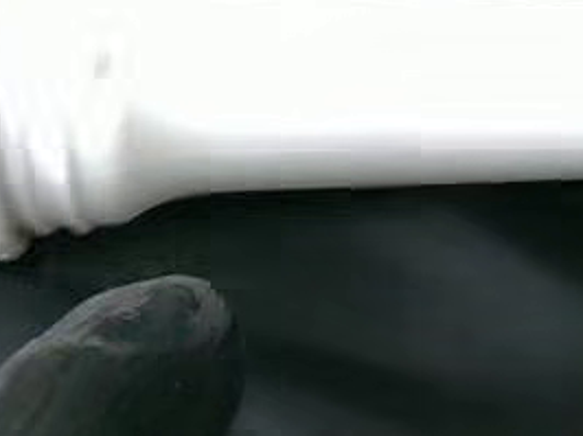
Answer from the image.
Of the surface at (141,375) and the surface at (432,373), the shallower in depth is the surface at (141,375).
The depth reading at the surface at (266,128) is 12.9 cm.
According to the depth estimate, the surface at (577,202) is 14.9 cm from the camera.
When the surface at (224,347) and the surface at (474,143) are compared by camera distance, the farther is the surface at (474,143).
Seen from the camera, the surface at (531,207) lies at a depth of 14.8 cm.
